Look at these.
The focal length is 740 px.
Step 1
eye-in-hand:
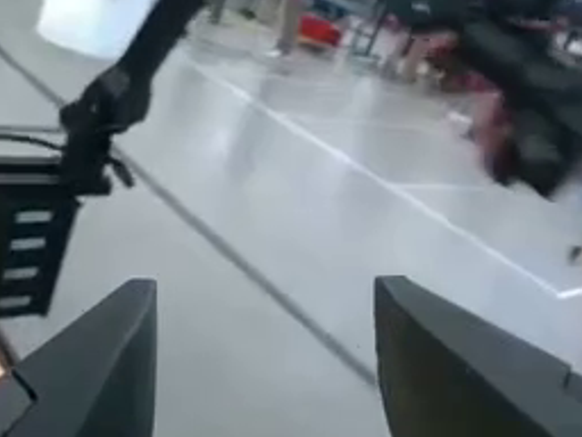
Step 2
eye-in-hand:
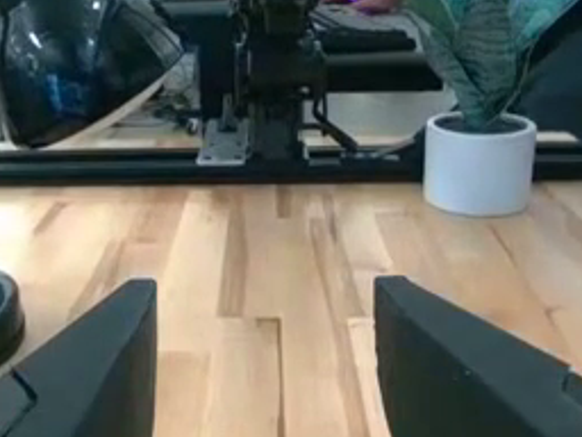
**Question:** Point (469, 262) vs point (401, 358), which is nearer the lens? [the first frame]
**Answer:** Point (401, 358).

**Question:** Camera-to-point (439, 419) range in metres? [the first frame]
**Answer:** 0.09m.

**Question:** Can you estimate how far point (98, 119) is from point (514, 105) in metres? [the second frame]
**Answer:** 0.47m.

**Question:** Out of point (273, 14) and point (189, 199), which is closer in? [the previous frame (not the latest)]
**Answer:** Point (189, 199).

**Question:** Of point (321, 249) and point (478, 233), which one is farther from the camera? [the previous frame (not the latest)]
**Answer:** Point (478, 233).

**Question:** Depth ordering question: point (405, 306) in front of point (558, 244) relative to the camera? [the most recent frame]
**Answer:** Yes.

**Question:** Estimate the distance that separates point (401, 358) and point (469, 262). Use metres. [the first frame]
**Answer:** 3.16m.

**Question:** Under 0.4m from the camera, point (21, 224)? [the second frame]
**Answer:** No.

